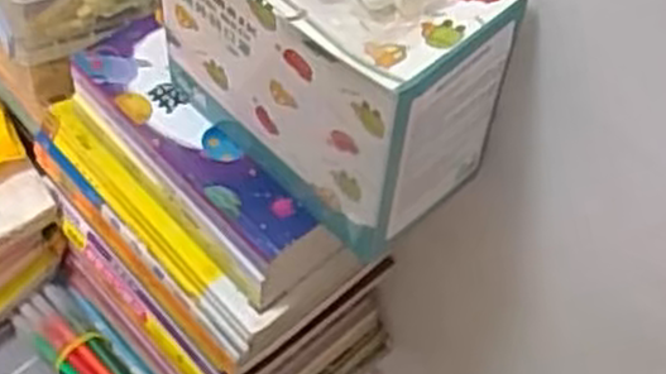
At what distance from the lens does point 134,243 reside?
2.245ft

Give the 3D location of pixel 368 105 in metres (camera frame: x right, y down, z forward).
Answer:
(0.017, -0.040, 0.478)

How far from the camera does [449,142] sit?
1.754ft

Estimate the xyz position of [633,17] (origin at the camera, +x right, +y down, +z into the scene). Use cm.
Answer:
(13.9, -7.9, 46.0)

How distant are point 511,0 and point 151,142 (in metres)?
0.258

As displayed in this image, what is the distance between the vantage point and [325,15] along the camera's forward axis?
1.583 ft

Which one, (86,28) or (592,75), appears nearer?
(592,75)

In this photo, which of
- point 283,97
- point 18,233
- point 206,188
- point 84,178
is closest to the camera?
point 283,97

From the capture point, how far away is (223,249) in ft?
2.020

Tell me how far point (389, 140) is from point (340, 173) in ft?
0.189

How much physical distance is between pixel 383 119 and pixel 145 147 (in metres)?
0.217

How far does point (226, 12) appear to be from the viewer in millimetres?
525

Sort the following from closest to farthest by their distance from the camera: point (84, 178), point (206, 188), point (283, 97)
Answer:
point (283, 97), point (206, 188), point (84, 178)

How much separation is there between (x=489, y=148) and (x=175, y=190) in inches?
7.94

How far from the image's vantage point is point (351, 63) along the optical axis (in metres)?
0.470

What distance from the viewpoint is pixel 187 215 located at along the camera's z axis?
2.084 feet

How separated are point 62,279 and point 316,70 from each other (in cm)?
43.0

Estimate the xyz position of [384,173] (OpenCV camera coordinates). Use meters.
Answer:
(0.026, -0.007, 0.511)

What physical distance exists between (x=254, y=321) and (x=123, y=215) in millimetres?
130

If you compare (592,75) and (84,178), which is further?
(84,178)

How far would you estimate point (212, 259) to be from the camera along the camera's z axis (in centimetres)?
63.2

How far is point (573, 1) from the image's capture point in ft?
1.583
